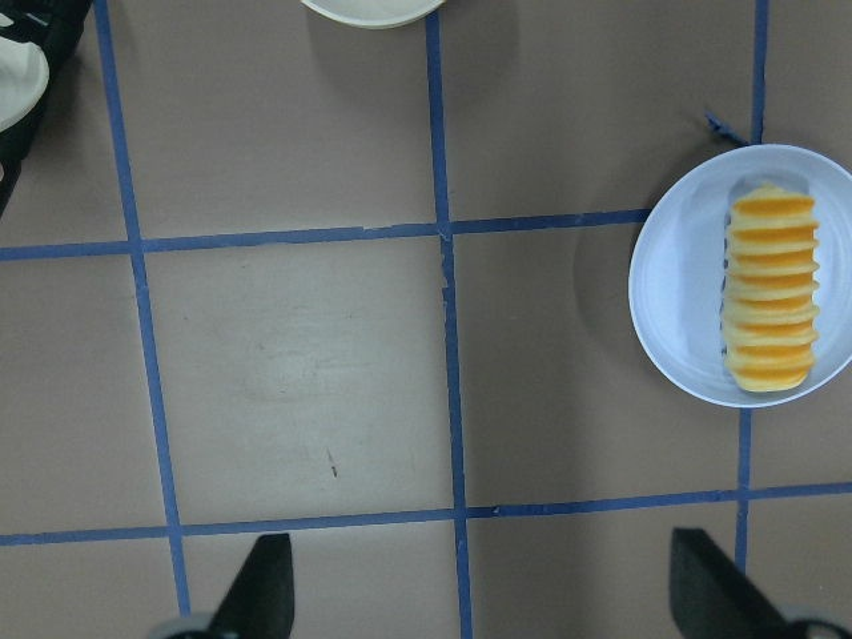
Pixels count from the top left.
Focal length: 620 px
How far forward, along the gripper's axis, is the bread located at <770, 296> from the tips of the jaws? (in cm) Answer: 29.4cm
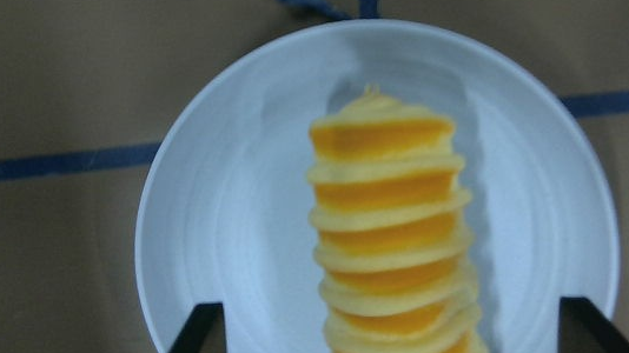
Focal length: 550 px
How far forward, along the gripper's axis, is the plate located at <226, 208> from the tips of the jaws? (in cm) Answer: 9.1cm
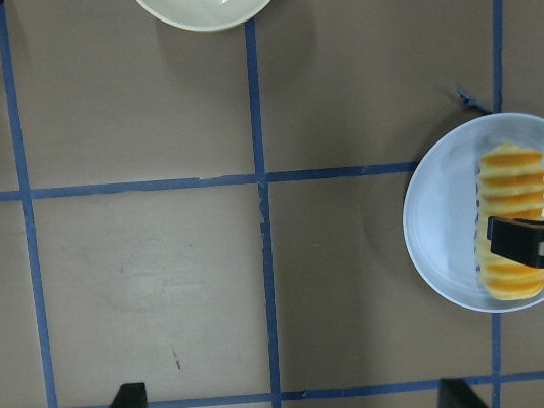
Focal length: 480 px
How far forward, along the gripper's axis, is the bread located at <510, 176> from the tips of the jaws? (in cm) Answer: 29.6cm
